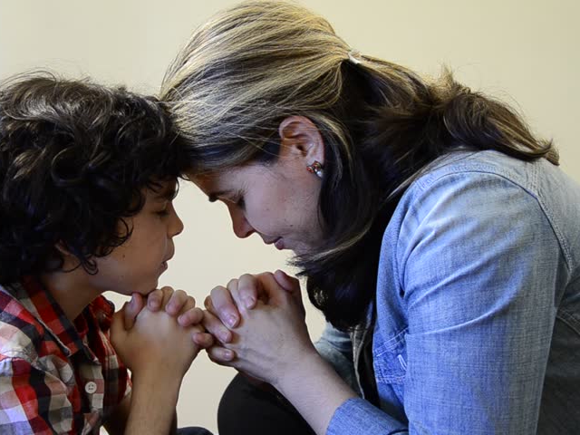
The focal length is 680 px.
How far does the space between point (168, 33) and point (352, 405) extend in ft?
3.71

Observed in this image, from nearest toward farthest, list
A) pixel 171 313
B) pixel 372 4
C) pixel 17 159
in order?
pixel 17 159 → pixel 171 313 → pixel 372 4

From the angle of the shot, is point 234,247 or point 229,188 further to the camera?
point 234,247

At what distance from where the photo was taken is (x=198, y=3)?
166 centimetres

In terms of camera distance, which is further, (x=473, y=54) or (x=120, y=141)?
(x=473, y=54)

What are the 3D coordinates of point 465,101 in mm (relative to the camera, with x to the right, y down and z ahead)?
(230, -153, 905)

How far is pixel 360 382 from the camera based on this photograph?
105 centimetres

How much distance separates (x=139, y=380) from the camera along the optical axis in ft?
3.14

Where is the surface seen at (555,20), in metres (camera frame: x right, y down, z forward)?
(0.66, -0.49, 1.72)

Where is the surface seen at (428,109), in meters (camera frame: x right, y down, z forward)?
(0.19, -0.15, 0.92)

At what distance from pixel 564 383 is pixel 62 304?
67 cm

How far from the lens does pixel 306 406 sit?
2.93 ft

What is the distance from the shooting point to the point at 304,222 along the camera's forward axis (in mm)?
922

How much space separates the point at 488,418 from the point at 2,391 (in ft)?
1.77

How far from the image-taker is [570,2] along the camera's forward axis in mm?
1716

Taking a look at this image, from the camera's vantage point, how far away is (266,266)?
181 centimetres

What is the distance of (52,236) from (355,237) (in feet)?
1.29

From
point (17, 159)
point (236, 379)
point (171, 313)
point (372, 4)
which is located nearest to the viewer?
point (17, 159)

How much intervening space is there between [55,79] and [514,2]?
1.22m

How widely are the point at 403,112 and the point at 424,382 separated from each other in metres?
0.34

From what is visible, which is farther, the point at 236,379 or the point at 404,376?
the point at 236,379

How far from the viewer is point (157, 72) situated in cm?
167

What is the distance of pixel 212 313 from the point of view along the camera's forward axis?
1019 millimetres
